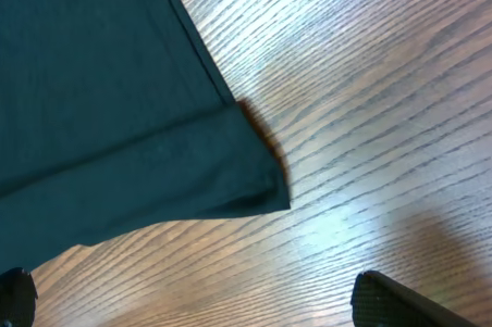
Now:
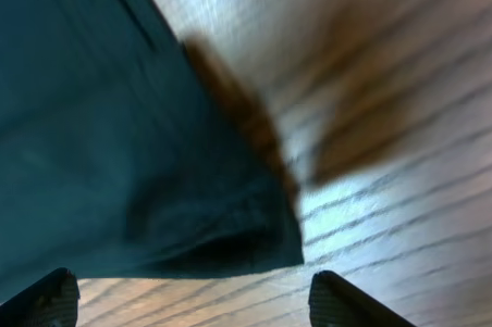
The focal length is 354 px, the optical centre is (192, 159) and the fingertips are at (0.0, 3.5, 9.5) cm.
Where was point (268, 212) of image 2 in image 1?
[272, 179]
